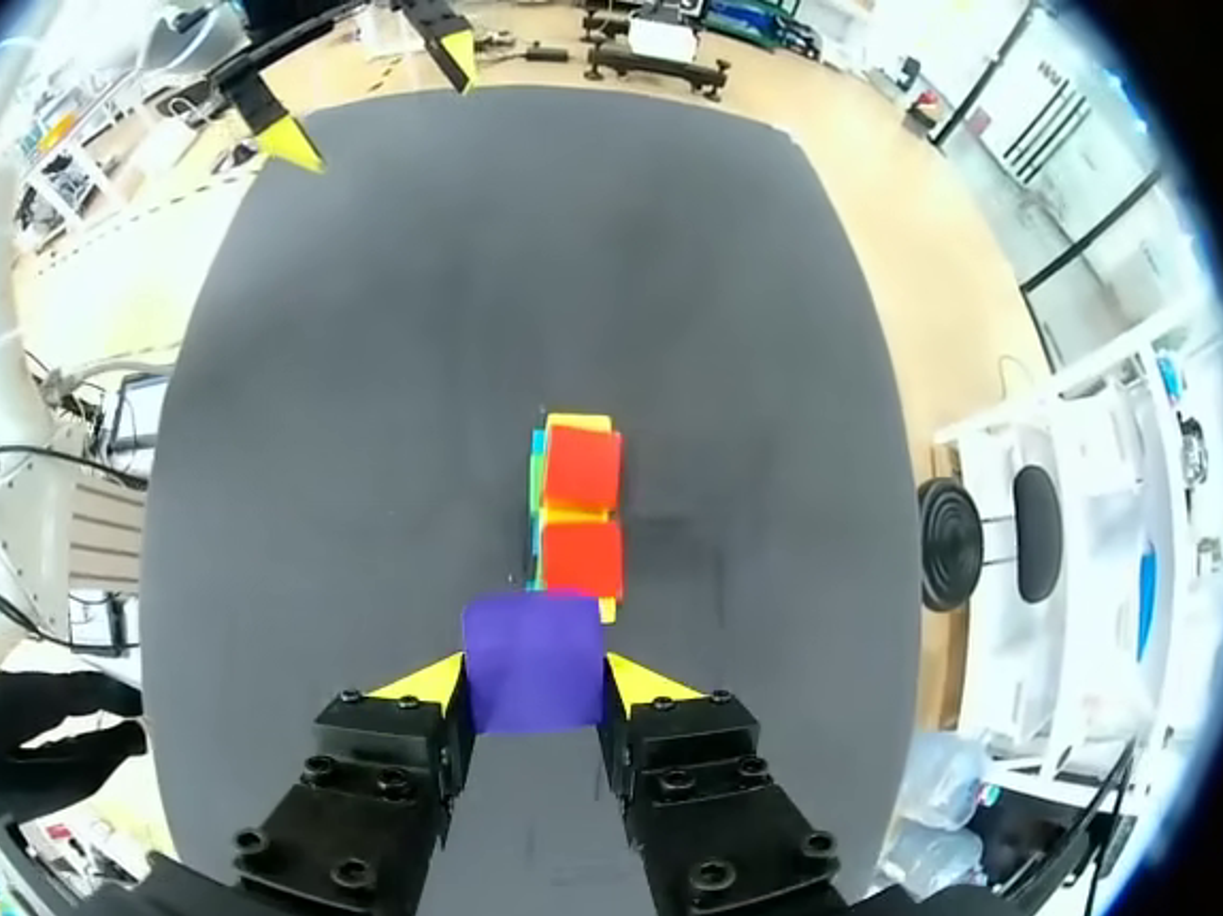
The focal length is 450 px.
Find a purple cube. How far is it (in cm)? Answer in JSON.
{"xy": [533, 661], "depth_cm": 10.2}
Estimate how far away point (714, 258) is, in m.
0.34
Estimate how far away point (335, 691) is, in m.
0.26
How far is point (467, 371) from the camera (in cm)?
30.6
